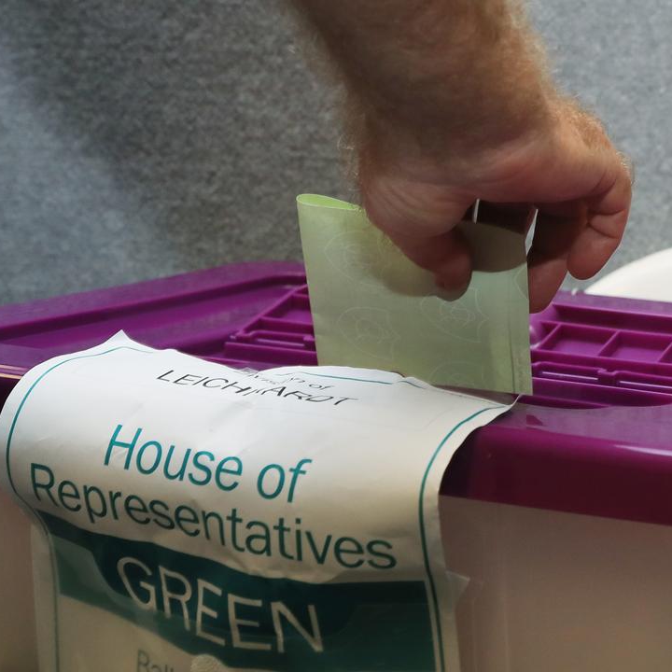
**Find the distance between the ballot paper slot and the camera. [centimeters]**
About 64.0 centimetres from the camera.

